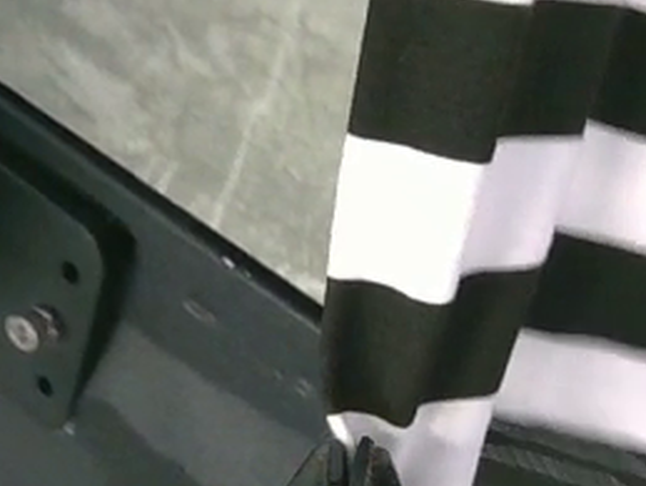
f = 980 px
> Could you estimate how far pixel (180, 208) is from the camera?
Approx. 9.8 inches.
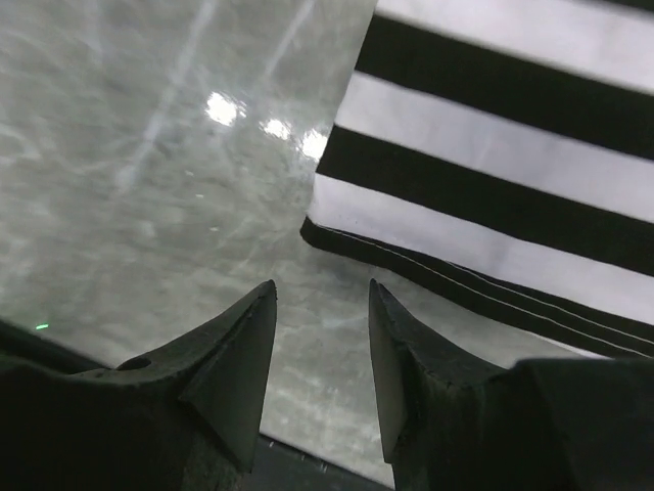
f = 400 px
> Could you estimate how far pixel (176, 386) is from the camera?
Approx. 2.4 inches.
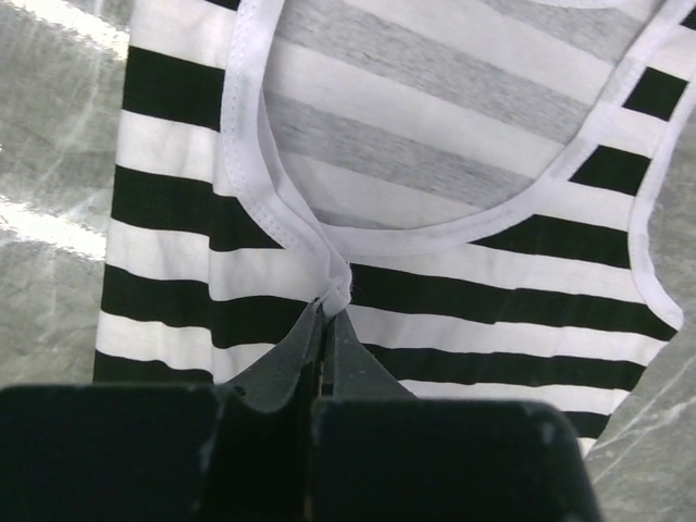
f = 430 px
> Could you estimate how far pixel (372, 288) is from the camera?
Approx. 7.8 inches.
